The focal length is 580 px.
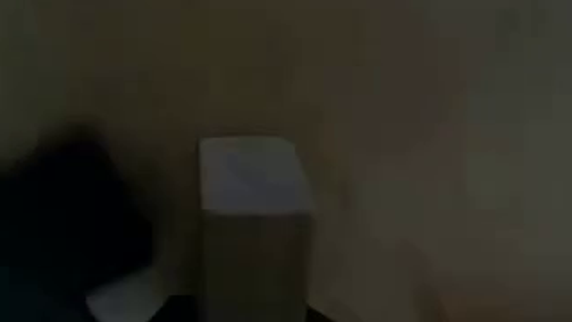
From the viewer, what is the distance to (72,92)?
0.280 ft

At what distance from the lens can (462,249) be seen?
0.11 m

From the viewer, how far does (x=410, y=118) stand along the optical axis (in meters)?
0.10

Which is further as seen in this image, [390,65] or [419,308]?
[419,308]

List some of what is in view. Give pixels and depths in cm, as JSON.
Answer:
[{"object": "tan wooden block", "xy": [254, 288], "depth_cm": 7.5}]

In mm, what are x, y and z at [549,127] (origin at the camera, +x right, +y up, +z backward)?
(42, 5, -104)

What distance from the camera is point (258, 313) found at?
0.08 meters

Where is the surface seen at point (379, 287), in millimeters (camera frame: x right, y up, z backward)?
(17, -24, -112)

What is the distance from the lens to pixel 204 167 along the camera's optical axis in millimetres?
82

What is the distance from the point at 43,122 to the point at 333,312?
64 mm

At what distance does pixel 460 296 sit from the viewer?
117mm

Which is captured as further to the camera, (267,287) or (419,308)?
(419,308)

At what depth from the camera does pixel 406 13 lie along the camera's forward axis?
3.57 inches

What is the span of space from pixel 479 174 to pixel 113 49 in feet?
0.21

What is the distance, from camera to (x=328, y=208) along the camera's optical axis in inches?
4.05

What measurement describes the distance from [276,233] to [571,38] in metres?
0.06
